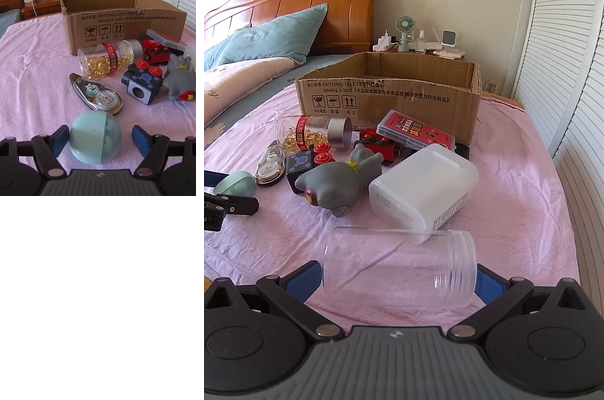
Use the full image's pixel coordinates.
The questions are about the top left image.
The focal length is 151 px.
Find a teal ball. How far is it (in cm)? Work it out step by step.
Position in the image: (95, 136)
Endpoints: (69, 135), (121, 140)
Span in pixels = sqrt((121 - 69)^2 + (140 - 135)^2) = 52 px
Physical span ≈ 4.7 cm
Distance from the camera = focal length * physical span / span in pixels = 151 * 4.7 / 52 = 13.6 cm
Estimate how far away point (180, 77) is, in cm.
16.7
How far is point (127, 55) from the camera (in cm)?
21.2
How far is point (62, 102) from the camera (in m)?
0.192
